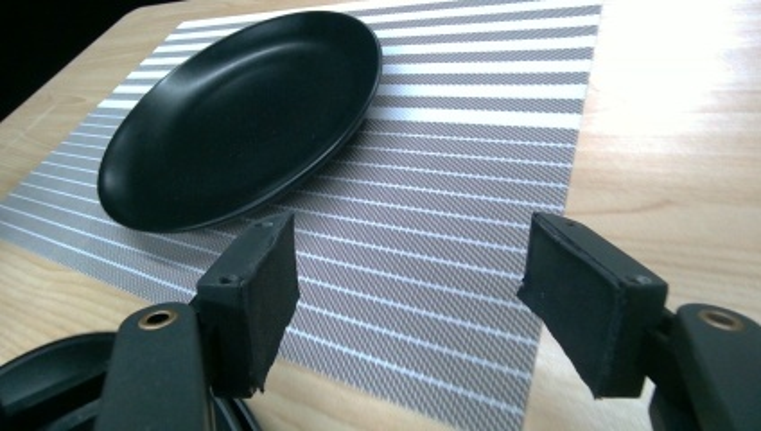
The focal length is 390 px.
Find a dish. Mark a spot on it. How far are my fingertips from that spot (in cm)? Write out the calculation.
Where the fingertips would meet: pixel (410, 238), depth ≈ 11.2 cm
Dish: pixel (244, 121), depth ≈ 28.9 cm
Ahead = object depth − fingertip depth = 28.9 − 11.2 = 17.7 cm
Right of the fingertips ≈ -10.9 cm
Down from the fingertips ≈ -7.6 cm
Total distance = √(ahead² + right² + down²) = √(17.7² + (-10.9)² + (-7.6)²) = 22.1 cm
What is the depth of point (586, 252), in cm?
7.8
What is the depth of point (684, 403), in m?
0.06
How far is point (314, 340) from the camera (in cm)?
17.7
